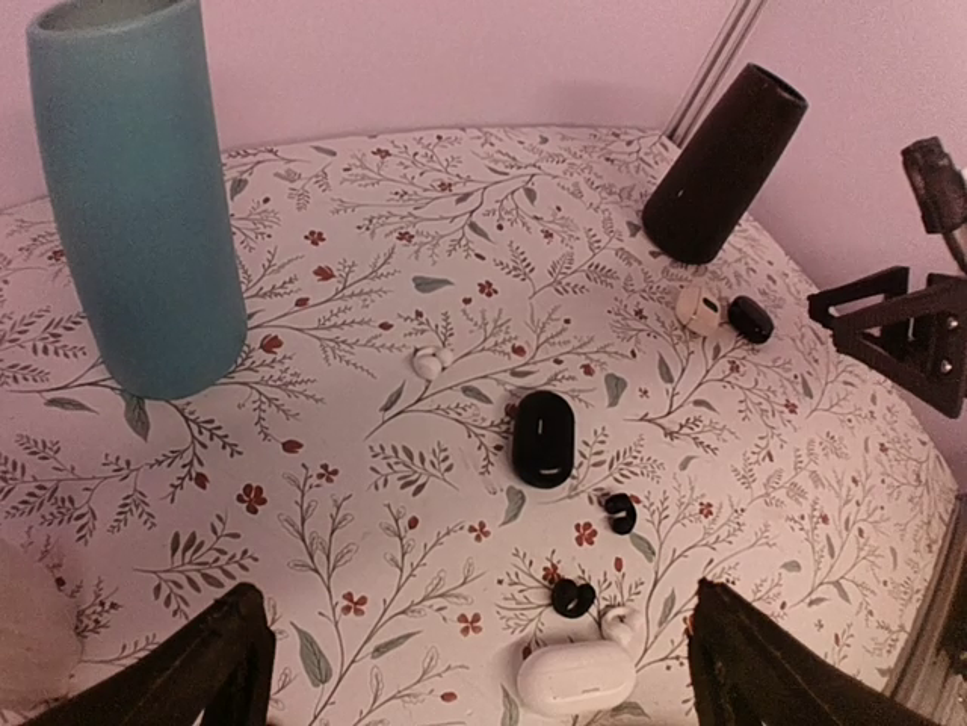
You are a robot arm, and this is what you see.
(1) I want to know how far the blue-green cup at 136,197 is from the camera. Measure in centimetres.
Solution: 16.9 centimetres.
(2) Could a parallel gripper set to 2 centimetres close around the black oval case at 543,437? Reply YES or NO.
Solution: NO.
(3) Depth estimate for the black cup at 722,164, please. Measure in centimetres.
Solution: 42.9 centimetres.
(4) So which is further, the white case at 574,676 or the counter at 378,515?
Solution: The counter.
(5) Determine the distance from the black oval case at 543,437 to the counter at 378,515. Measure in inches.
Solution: 4.2 inches.
